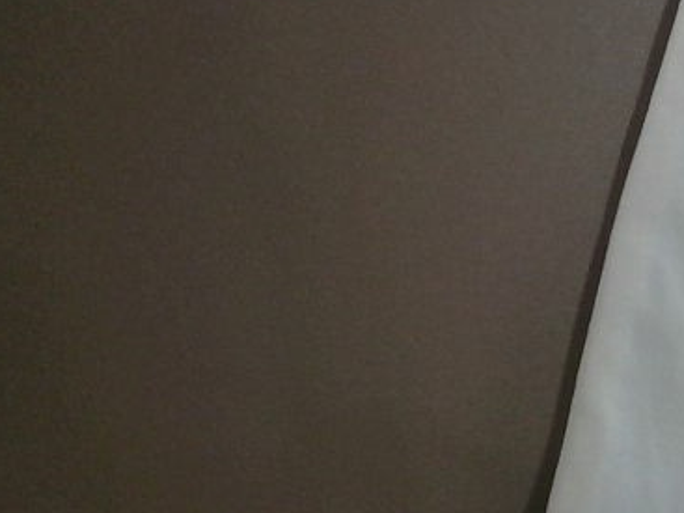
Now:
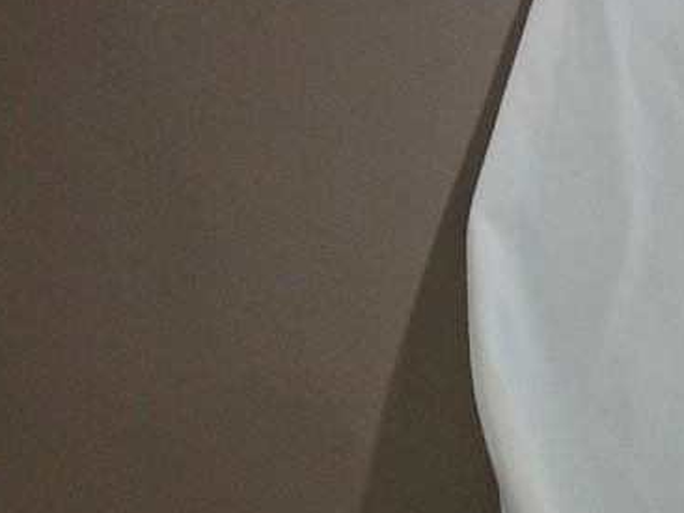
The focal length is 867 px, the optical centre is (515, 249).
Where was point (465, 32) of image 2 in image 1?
[615, 18]
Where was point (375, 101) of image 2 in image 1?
[525, 93]
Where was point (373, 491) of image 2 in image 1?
[530, 511]
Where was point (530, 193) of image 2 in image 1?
out of view
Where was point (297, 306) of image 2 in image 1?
[449, 312]
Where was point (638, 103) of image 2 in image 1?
out of view
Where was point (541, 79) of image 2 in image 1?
out of view
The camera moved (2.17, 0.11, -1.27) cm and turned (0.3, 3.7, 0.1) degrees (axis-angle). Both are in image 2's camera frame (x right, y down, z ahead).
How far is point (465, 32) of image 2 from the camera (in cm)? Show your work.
Same point in image 1: (615, 18)
Lens distortion: small
Corrected for the turn = (615, 18) rotated by (-0.3, -3.7, -0.1) degrees = (558, 24)
Shift in x = 558 - 465 = 93 px
Pixels from centre = 558 - 515 = 43 px
Depth = (focal length * move right - pixels from centre * move ahead) / shift = (867 * 2.17 - 43 * (-1.27)) / 93 = (1881.39 - (-54.61)) / 93 = 1936 / 93 = 20.8 cm
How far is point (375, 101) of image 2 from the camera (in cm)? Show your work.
Same point in image 1: (525, 93)
Lens distortion: small
Corrected for the turn = (525, 93) rotated by (-0.3, -3.7, -0.1) degrees = (469, 98)
Shift in x = 469 - 375 = 94 px
Pixels from centre = 469 - 515 = -46 px
Depth = (focal length * move right - pixels from centre * move ahead) / shift = (867 * 2.17 - (-46) * (-1.27)) / 94 = (1881.39 - 58.42) / 94 = 1822.97 / 94 = 19.4 cm
